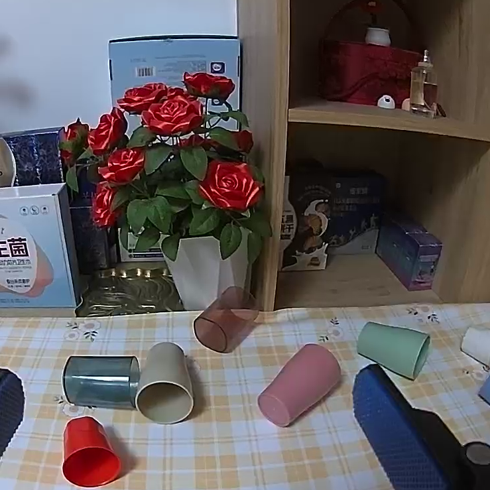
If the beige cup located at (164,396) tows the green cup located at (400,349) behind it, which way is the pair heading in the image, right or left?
Left

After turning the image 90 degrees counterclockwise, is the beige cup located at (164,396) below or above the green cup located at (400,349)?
Below

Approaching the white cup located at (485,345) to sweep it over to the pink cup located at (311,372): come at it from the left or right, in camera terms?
Right

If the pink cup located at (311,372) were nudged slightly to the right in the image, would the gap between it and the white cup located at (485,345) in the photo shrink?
Yes

